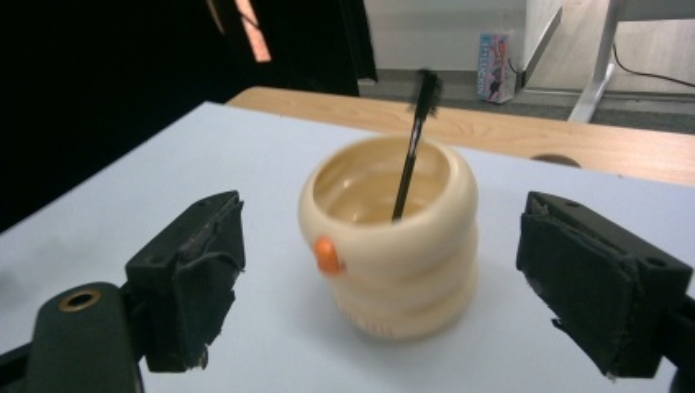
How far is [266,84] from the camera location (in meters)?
1.54

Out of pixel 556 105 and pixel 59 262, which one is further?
pixel 556 105

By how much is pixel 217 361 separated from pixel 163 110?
1111 millimetres

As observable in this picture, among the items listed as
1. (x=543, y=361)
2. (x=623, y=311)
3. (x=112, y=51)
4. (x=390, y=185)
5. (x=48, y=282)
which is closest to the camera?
(x=623, y=311)

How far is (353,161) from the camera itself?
0.24m

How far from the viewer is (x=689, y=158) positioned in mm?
302

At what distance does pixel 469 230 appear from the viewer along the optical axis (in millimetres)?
194

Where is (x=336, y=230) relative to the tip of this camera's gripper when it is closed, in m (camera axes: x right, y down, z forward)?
(-0.014, 0.011, 0.071)

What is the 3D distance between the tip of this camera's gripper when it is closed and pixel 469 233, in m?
0.10

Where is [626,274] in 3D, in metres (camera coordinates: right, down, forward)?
(0.050, 0.014, 0.063)

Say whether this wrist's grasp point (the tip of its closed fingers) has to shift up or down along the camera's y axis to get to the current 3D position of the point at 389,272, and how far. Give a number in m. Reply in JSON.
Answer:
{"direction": "down", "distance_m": 0.032}

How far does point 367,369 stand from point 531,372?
93 mm

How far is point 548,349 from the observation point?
0.665 feet

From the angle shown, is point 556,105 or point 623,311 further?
point 556,105

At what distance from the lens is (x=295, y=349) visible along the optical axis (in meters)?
0.24

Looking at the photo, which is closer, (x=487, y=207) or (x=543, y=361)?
(x=543, y=361)

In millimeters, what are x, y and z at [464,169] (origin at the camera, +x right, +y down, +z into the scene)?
(65, -15, 196)

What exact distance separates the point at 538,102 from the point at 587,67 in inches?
11.90

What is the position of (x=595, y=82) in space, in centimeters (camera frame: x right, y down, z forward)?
(97.3, -44.4, 138.1)

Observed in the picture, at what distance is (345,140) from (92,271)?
300 mm

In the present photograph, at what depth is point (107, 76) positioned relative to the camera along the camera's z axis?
1.00 metres

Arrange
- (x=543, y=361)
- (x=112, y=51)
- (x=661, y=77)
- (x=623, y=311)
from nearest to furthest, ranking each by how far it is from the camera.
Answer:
(x=623, y=311), (x=543, y=361), (x=112, y=51), (x=661, y=77)

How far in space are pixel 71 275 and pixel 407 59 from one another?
1.67m

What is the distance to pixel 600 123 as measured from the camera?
49.72 inches

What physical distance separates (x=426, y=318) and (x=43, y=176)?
107.2 cm

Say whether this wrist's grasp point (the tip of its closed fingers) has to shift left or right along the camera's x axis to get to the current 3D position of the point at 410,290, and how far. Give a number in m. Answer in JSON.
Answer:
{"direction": "right", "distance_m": 0.025}

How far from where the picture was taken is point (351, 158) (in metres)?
0.24
